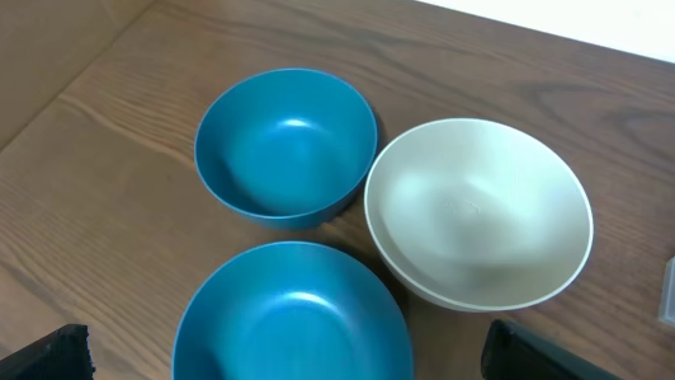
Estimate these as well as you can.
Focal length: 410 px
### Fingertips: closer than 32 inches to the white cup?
yes

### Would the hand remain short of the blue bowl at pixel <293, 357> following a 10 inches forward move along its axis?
no

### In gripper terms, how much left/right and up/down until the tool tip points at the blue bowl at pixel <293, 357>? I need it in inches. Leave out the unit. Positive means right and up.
(+0.5, -7.6)

